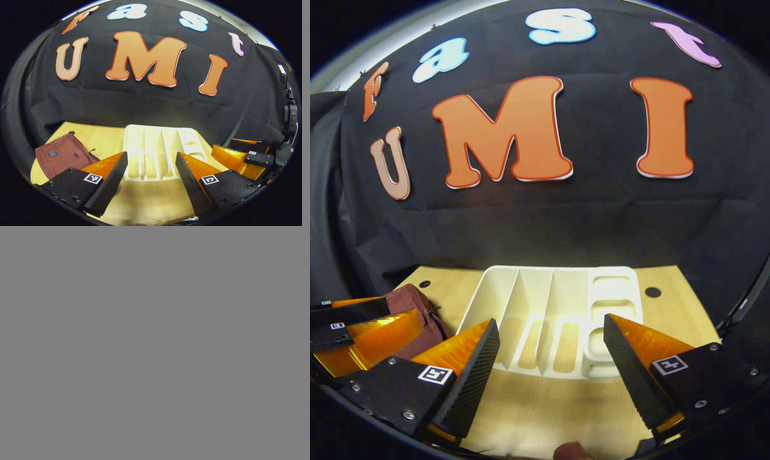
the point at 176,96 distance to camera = 57.7 centimeters
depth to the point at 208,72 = 47.0 centimeters
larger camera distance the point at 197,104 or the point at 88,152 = The point at 197,104
